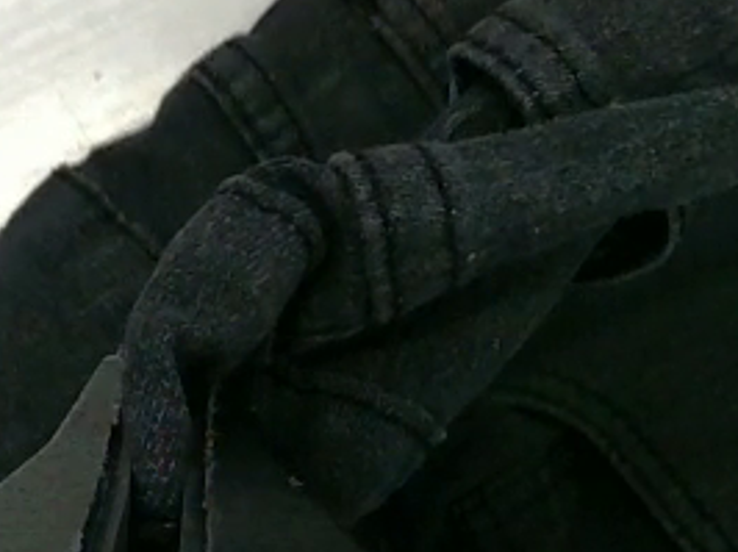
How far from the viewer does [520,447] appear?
22.8cm

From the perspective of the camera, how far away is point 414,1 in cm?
21.2

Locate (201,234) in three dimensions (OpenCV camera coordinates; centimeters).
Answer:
(-1.9, -0.5, 12.3)

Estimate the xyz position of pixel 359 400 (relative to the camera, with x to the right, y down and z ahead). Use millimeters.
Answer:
(-2, 16, 141)

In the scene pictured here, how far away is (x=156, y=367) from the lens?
0.12 m

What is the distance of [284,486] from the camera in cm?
9.9

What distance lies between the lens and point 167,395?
0.12m

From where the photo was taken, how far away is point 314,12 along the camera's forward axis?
0.21 meters

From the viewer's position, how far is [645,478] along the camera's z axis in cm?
23.0

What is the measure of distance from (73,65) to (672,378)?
14.9 centimetres

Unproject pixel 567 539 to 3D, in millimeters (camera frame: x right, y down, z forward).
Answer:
(40, 54, 229)

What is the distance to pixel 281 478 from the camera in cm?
10.2

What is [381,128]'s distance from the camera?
8.19 inches

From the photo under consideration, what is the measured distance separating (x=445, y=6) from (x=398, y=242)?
3.63 inches
